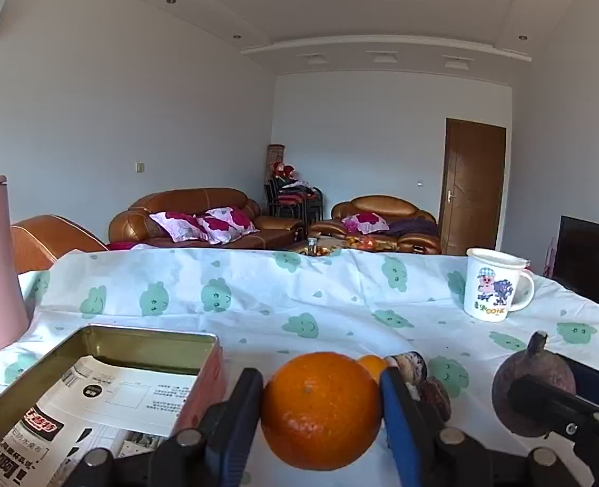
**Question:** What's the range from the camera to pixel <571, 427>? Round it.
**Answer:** It's roughly 3 inches from the lens.

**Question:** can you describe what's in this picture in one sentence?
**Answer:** a gripper's two dark jaws are around an orange fruit over a covered table with an open tin and a mug on it, with brown leather sofas and a wooden door in the room behind.

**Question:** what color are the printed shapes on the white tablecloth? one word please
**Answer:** green

